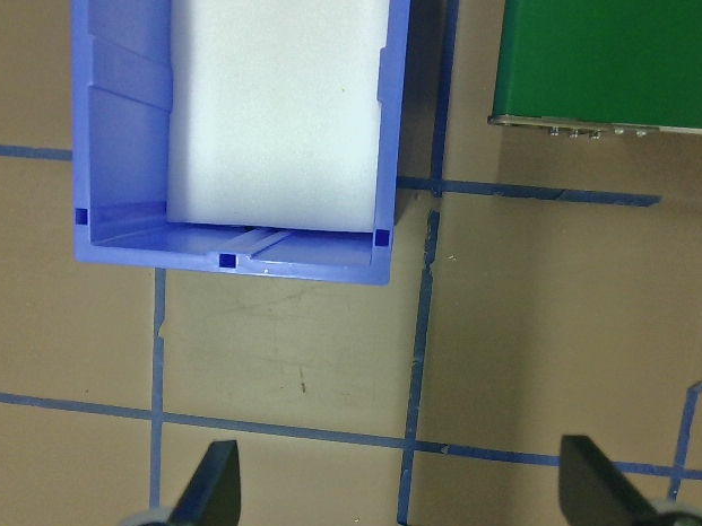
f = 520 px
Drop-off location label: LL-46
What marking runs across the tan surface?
A grid of blue tape lines

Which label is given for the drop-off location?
The drop-off location is labelled LL-46.

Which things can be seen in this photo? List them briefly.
Blue-purple bin, green object, taped surface, gripper fingers

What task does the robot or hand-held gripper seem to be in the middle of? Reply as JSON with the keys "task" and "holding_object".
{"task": "moving over a taped work surface, perhaps to pick or place something", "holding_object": false}

Pixel 175,139 — depth?
42.3 cm

